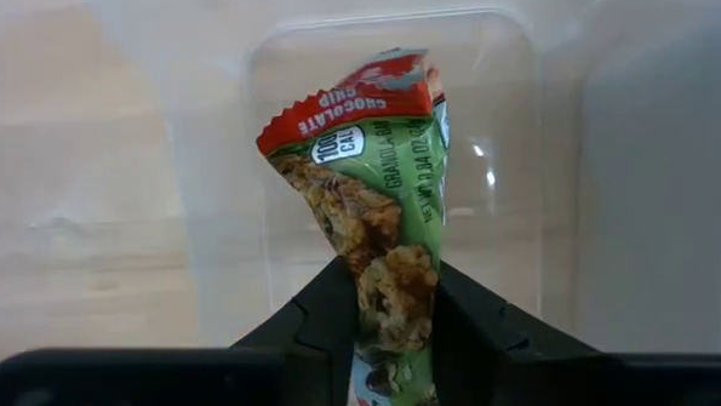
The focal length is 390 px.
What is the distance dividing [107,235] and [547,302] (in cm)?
21.0

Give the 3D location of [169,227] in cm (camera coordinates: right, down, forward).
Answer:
(-9.0, 1.1, 18.2)

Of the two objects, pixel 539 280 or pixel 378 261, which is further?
pixel 539 280

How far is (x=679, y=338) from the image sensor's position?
18.5cm

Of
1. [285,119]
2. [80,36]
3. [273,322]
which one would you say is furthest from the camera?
[80,36]

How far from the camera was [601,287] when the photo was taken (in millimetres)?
182

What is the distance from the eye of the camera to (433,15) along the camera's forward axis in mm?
164

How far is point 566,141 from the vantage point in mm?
171

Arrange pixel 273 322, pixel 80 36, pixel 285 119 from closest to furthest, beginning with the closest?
pixel 273 322 → pixel 285 119 → pixel 80 36

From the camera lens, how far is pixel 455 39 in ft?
0.542

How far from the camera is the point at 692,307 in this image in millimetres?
182

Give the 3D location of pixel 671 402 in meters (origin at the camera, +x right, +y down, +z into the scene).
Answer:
(0.029, 0.019, 0.036)

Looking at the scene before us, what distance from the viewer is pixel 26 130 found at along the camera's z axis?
6.89 inches

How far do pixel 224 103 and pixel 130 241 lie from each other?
8.0cm

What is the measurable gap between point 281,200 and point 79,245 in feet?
0.330

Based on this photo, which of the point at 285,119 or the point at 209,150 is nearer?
the point at 285,119

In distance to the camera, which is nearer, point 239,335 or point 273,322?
point 273,322

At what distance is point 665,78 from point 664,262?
0.269ft

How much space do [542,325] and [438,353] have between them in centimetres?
2.5

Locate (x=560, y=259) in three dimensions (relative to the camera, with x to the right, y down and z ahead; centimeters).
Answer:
(9.2, 2.6, 18.0)

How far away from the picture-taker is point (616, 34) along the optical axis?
16.4 centimetres

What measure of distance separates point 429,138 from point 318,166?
0.081 ft

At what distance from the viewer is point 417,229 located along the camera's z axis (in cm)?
8.1
